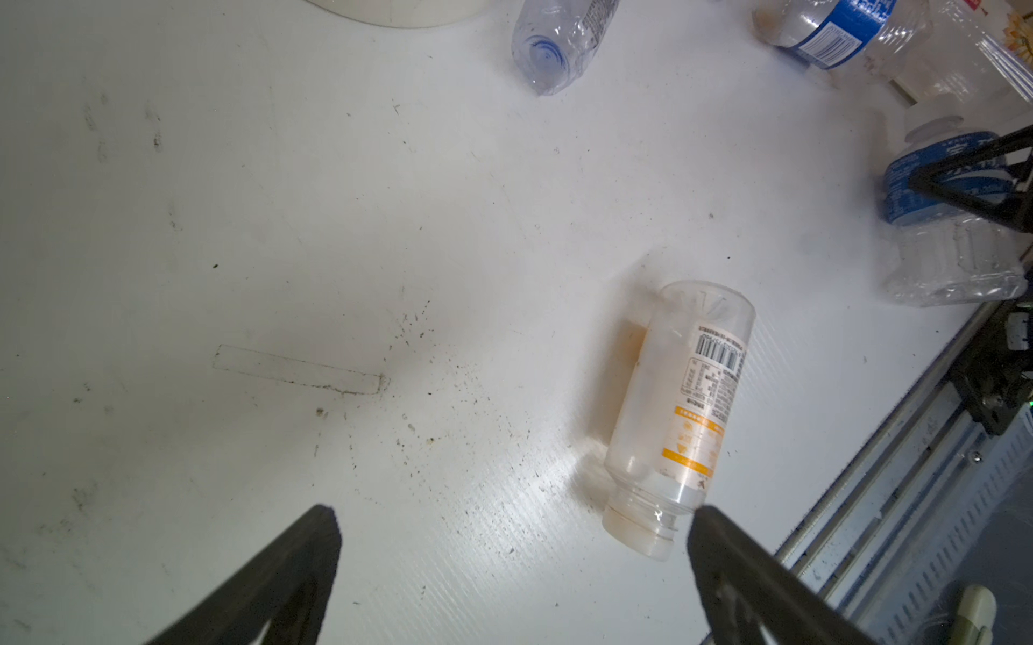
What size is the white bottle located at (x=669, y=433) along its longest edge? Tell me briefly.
That's around 0.144 metres.
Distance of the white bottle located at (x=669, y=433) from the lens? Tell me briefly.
Its depth is about 0.192 metres.
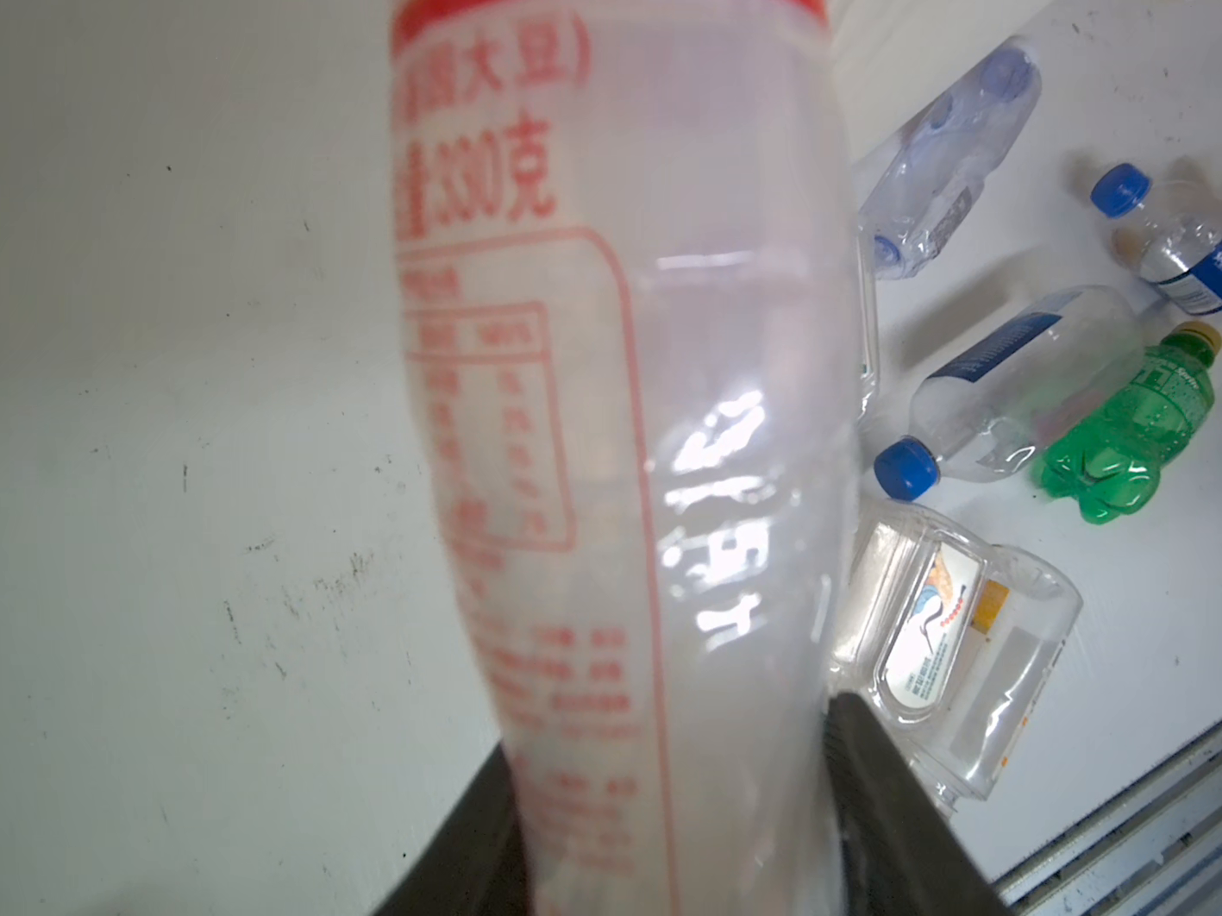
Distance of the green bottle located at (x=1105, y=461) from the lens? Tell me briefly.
Its depth is about 0.344 metres.
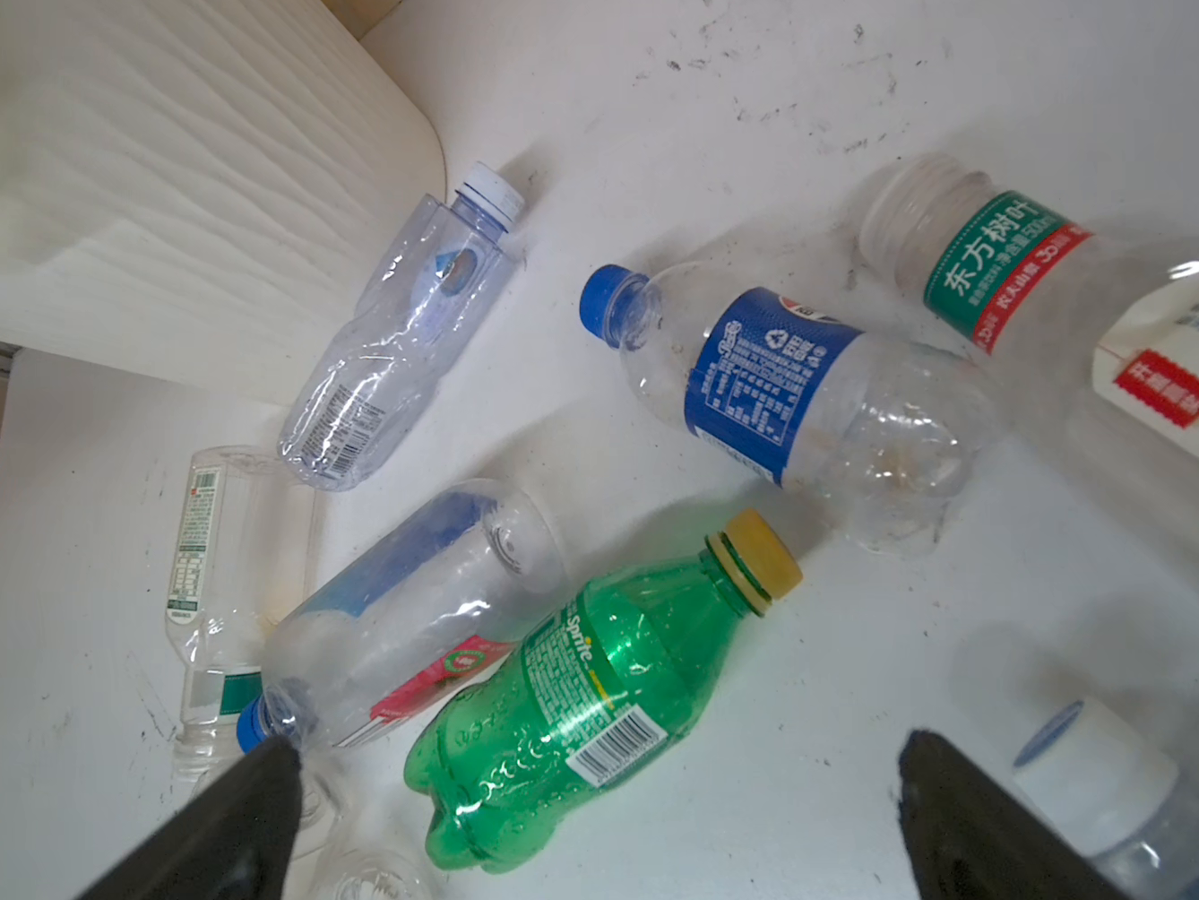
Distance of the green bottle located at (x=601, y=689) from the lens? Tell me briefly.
Its depth is about 0.200 metres.
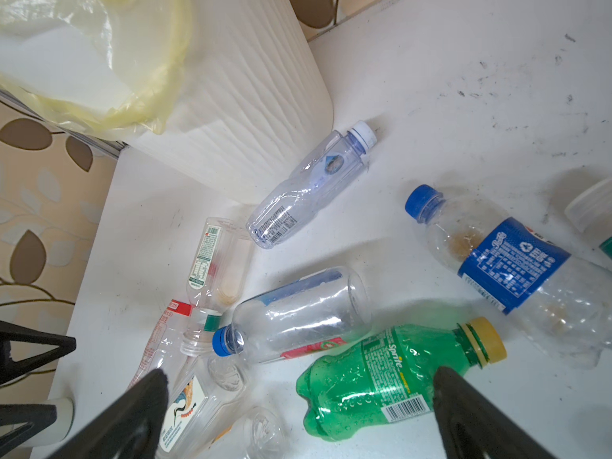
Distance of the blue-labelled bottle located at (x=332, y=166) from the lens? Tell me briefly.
Its depth is about 0.303 metres.
